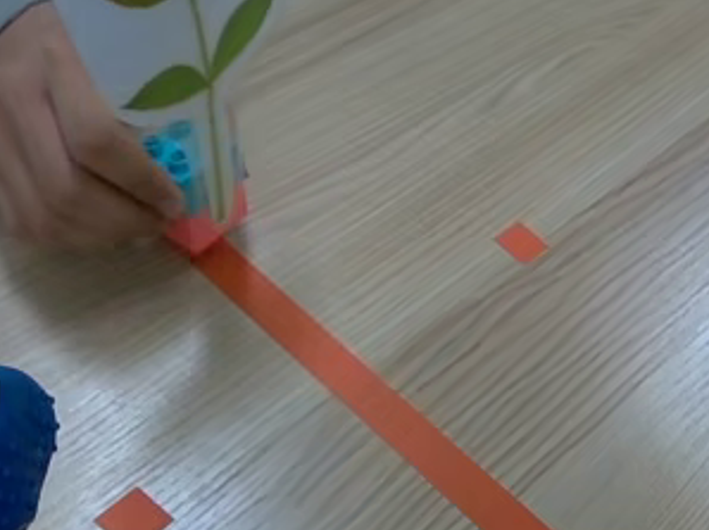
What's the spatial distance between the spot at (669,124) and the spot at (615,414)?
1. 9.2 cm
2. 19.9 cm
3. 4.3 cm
2. 19.9 cm

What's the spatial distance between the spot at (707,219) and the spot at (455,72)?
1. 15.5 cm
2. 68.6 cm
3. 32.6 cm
1. 15.5 cm

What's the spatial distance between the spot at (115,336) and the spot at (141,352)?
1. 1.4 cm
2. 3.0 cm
1. 1.4 cm

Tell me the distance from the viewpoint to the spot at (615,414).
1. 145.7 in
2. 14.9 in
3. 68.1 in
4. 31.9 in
2. 14.9 in

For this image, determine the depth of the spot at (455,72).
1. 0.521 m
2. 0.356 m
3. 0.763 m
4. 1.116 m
1. 0.521 m

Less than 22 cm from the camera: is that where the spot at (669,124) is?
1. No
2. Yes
1. No

